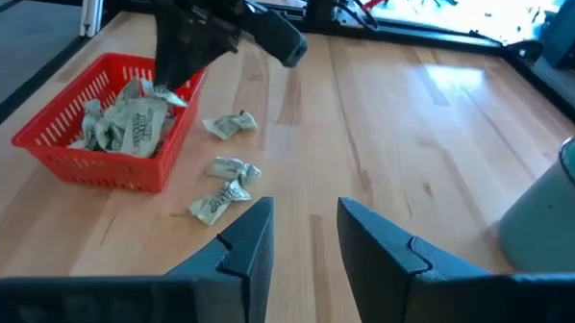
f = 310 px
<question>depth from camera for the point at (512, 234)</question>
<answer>about 274mm</answer>
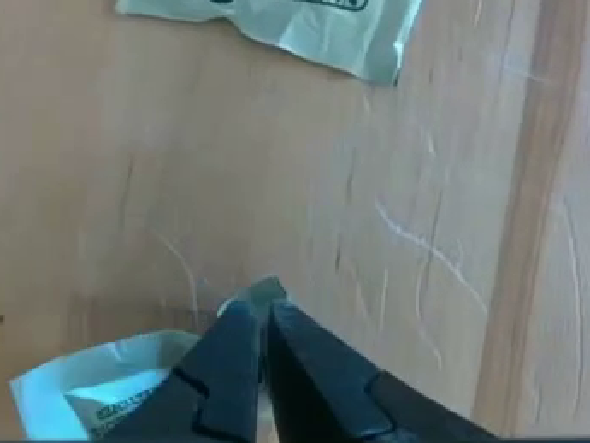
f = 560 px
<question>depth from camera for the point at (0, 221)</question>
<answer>about 98mm</answer>
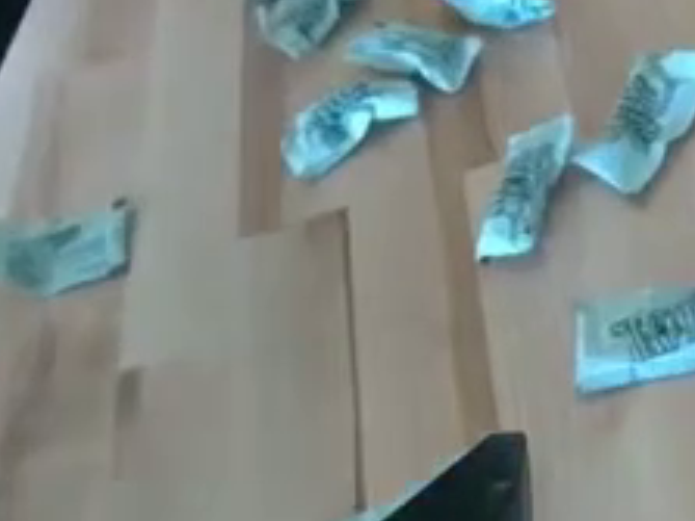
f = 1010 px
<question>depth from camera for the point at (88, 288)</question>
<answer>about 406mm</answer>
